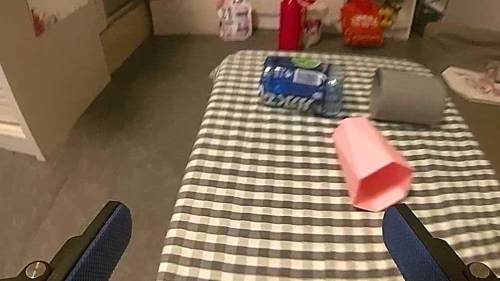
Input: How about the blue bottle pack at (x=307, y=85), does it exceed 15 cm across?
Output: No.
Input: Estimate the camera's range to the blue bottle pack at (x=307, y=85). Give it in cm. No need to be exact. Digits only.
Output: 39
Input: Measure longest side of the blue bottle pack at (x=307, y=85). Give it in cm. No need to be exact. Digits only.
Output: 11
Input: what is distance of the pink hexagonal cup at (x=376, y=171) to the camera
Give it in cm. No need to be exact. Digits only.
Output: 27
